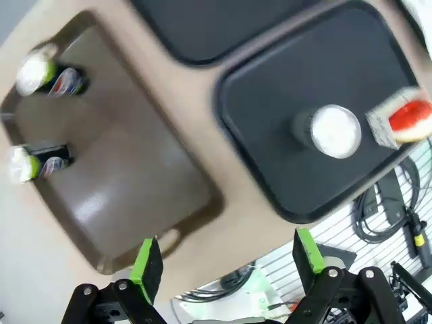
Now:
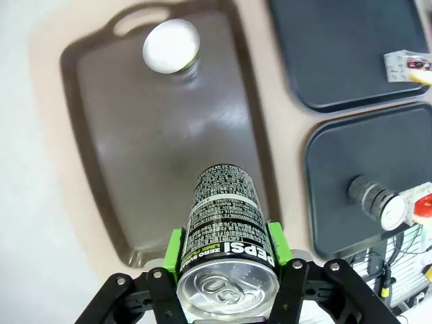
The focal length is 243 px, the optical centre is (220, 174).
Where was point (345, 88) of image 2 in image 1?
[239, 26]
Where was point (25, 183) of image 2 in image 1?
[12, 226]
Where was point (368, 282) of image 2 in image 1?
[395, 236]
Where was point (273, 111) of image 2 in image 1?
[168, 82]
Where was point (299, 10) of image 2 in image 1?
out of view
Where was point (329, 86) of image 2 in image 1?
[218, 33]
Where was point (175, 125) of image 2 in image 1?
[91, 133]
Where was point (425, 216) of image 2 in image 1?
[407, 129]
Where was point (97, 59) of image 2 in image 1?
[24, 105]
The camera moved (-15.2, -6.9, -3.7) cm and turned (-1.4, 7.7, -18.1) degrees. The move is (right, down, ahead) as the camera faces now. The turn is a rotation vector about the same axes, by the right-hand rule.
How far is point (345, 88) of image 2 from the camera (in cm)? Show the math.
Same point in image 1: (239, 26)
Lens distortion: too large to triangulate
Depth by eye ≈ 34.5 cm
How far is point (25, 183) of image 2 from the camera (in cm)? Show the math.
Same point in image 1: (12, 226)
Lens distortion: too large to triangulate
Depth by eye ≈ 36.8 cm
